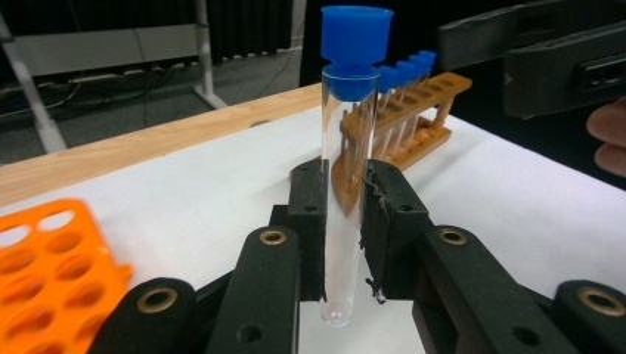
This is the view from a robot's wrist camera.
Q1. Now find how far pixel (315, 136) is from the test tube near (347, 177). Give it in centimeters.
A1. The actual distance between the test tube near (347, 177) and pixel (315, 136) is close to 33.7 centimeters.

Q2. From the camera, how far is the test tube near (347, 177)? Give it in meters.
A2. Relative to the camera, the test tube near (347, 177) sits at a depth of 0.078 meters.

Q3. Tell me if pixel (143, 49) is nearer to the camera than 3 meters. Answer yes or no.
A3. Yes

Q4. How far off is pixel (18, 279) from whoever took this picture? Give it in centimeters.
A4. In camera coordinates, pixel (18, 279) has a depth of 16.7 centimeters.

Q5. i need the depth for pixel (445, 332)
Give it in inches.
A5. Pixel (445, 332) appears at a camera distance of 2.6 inches.

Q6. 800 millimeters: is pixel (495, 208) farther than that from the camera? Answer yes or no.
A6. No

